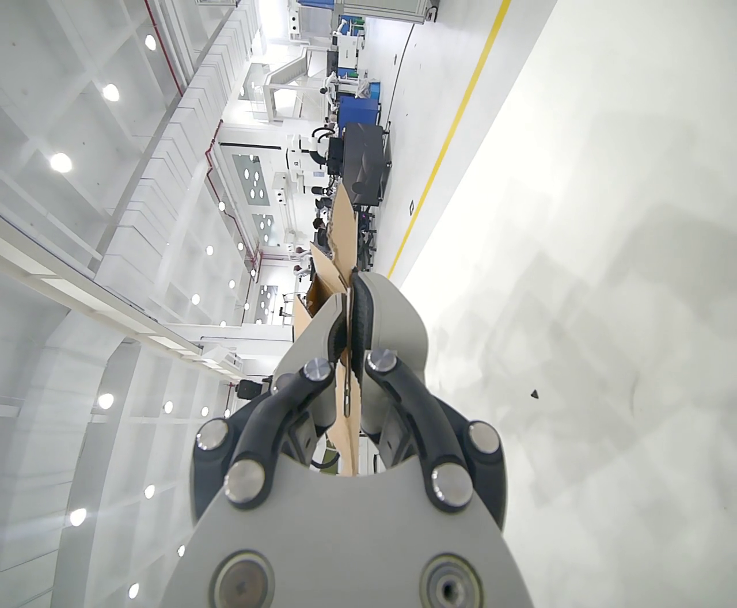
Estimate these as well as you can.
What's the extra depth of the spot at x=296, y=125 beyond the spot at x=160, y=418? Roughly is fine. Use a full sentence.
The additional distance from the camera to the spot at x=296, y=125, beyond the spot at x=160, y=418, is 4 feet.

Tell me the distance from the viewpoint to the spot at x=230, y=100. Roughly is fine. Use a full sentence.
The range from the camera to the spot at x=230, y=100 is 21 feet.

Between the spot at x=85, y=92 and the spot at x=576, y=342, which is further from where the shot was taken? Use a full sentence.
Measured from the camera, the farther of the spot at x=576, y=342 and the spot at x=85, y=92 is the spot at x=85, y=92.

